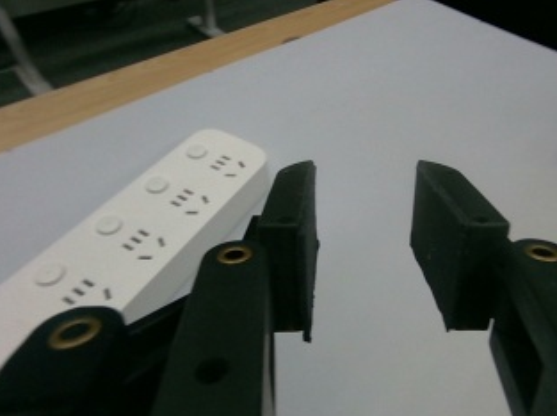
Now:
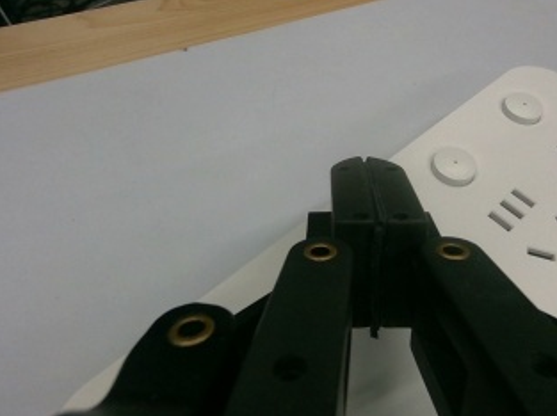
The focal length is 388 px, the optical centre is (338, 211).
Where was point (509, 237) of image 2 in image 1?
[179, 209]
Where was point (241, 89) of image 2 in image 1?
[52, 168]
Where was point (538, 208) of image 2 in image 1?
[195, 195]
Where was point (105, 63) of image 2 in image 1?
out of view
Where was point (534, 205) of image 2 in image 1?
[194, 194]
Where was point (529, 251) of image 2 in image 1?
[189, 213]
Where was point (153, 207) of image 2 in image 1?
[2, 243]
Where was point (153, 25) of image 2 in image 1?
out of view
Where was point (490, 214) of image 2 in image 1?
[172, 202]
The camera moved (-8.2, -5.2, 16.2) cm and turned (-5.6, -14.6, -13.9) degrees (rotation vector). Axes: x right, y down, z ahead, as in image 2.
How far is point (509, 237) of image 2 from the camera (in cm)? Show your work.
Same point in image 1: (179, 209)
Lens distortion: small
Corrected for the turn = (179, 209) rotated by (5.6, 14.6, 13.9) degrees = (293, 148)
Shift in x = 293 - 509 = -216 px
Pixels from centre = 293 - 338 = -45 px
Depth = (focal length * move right - pixels from centre * move ahead) / shift = (388 * (-8.2) - (-45) * 16.2) / (-216) = (-3181.6 - (-729)) / (-216) = -2452.6 / (-216) = 11.4 cm
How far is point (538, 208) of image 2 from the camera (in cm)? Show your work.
Same point in image 1: (195, 195)
Lens distortion: small
Corrected for the turn = (195, 195) rotated by (5.6, 14.6, 13.9) degrees = (310, 138)
Shift in x = 310 - 538 = -228 px
Pixels from centre = 310 - 338 = -28 px
Depth = (focal length * move right - pixels from centre * move ahead) / shift = (388 * (-8.2) - (-28) * 16.2) / (-228) = (-3181.6 - (-453.6)) / (-228) = -2728 / (-228) = 12.0 cm
